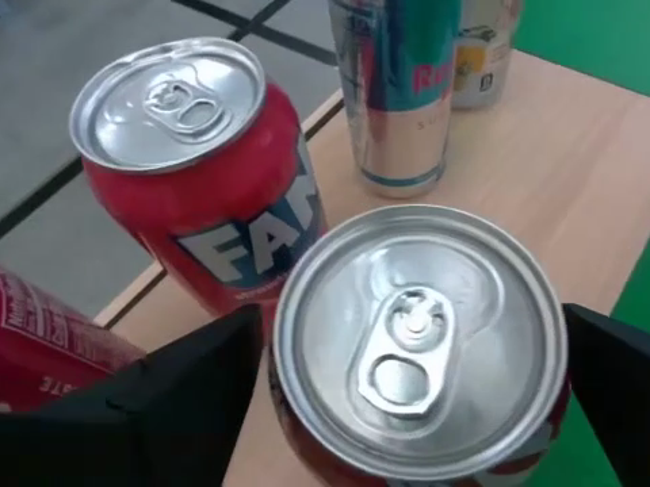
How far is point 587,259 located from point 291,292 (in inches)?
7.09

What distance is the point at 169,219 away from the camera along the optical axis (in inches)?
4.31

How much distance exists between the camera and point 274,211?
12.0 centimetres

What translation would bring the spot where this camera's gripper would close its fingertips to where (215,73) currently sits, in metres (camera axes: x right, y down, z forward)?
(-0.050, -0.065, 0.011)

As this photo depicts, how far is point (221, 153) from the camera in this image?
0.107 m

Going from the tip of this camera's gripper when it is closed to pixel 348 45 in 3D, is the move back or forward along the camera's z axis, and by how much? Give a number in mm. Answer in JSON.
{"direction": "forward", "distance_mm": 75}

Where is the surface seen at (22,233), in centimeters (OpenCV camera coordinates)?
(-95.8, -3.2, 149.1)

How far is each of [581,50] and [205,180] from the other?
371 millimetres

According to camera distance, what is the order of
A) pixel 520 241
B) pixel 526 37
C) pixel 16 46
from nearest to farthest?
pixel 520 241 < pixel 526 37 < pixel 16 46

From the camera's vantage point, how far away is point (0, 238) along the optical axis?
4.904 ft

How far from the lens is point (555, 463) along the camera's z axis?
19.9 centimetres

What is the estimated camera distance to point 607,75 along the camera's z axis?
0.325m

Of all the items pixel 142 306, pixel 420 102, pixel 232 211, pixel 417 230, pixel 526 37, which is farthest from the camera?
pixel 526 37

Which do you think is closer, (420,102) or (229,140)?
(229,140)

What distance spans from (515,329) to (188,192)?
0.077 meters

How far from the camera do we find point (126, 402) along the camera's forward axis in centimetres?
6.3

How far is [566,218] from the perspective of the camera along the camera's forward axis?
218mm

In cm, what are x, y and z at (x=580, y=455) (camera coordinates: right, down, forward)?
(12.4, 10.3, 19.9)

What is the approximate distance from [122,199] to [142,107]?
2.6 cm

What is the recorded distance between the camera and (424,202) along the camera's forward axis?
242 millimetres

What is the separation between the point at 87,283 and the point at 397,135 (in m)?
1.347

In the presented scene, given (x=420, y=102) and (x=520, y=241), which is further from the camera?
(x=520, y=241)

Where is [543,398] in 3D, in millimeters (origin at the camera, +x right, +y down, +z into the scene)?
(37, 26, 71)

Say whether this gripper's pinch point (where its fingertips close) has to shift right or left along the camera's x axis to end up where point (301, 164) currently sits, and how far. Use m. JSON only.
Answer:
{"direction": "left", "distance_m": 0.028}

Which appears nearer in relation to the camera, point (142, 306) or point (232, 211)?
point (232, 211)

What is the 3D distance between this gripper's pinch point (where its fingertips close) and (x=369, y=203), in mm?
147

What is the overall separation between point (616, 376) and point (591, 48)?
1.206 ft
